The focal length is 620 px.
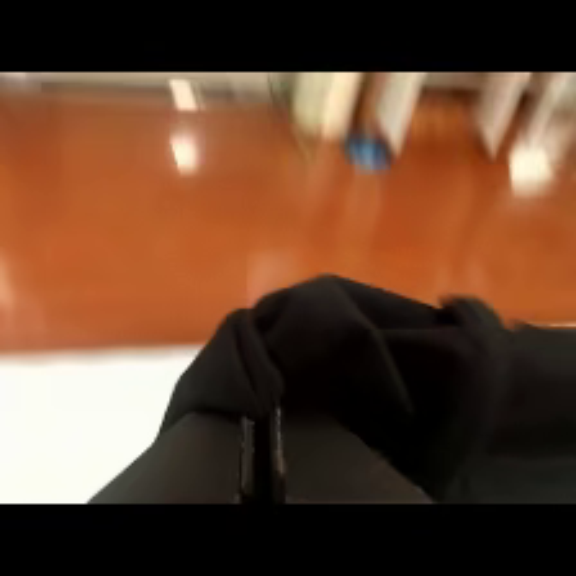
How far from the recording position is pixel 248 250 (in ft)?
3.140

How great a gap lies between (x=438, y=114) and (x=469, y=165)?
0.568ft

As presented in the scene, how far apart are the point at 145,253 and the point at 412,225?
1.500ft

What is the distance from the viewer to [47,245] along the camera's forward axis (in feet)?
2.946

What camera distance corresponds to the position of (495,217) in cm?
111.8

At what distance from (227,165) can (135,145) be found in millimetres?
167

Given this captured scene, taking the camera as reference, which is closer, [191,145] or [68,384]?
[68,384]

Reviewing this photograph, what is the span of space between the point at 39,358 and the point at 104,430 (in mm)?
134

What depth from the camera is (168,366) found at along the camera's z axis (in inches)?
31.94

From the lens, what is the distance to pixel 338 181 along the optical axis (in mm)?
1112

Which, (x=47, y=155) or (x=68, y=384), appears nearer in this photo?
(x=68, y=384)

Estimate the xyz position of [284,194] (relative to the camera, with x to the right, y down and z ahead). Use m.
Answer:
(0.027, -0.178, 1.062)

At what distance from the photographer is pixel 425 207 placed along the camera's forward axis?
1102mm

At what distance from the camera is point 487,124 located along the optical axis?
1254 millimetres

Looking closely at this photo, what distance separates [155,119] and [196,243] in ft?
1.098

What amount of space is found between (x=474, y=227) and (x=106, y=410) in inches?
27.77

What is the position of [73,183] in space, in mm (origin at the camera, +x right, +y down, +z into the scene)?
(-314, -184, 994)

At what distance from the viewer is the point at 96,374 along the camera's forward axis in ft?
2.535

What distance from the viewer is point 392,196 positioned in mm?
1106

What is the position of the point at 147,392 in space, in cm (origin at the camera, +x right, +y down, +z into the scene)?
(-15.3, 12.0, 78.5)
